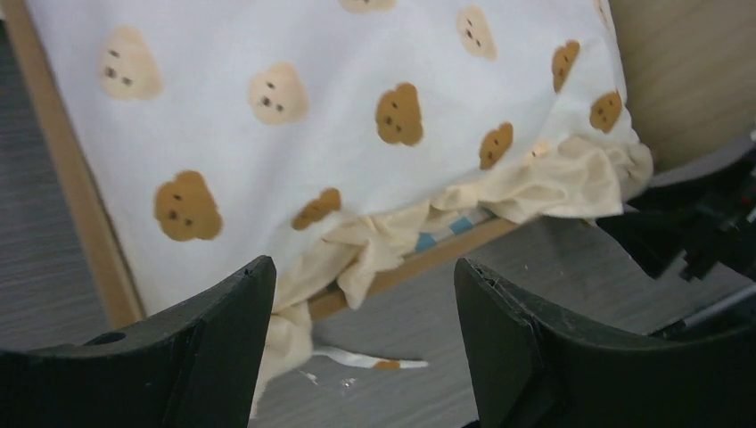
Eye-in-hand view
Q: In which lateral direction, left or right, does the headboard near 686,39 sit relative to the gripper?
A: right
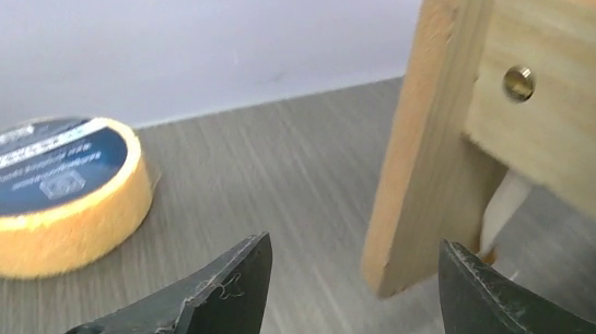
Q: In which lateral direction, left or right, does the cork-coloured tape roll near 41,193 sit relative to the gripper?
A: left
